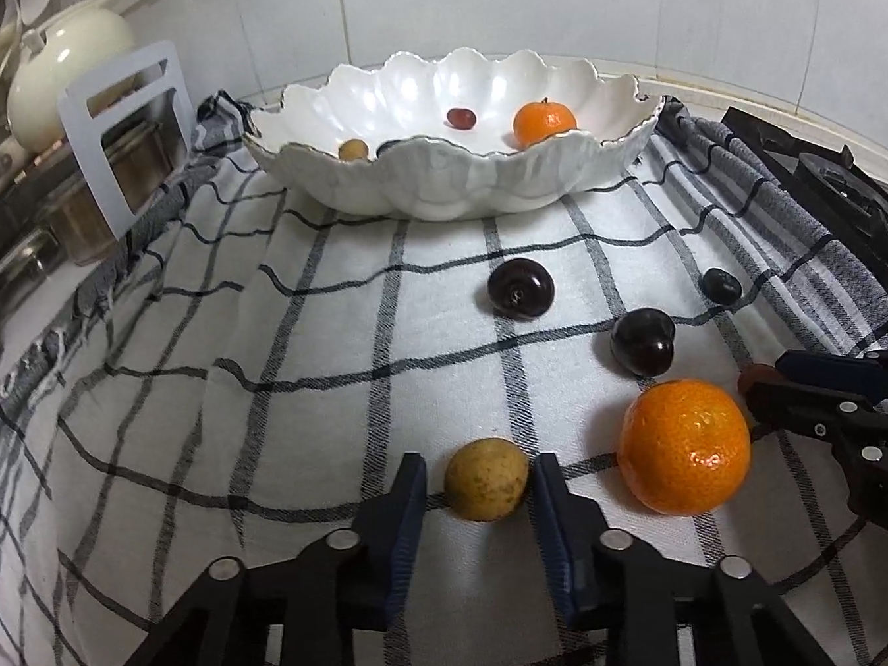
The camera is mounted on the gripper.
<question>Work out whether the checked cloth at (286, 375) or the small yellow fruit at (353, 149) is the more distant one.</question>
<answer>the small yellow fruit</answer>
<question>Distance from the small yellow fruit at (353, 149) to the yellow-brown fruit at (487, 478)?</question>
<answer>25.5 cm</answer>
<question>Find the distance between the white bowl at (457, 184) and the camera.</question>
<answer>16.6 cm</answer>
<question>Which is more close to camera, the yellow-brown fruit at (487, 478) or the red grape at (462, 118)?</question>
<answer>the yellow-brown fruit</answer>
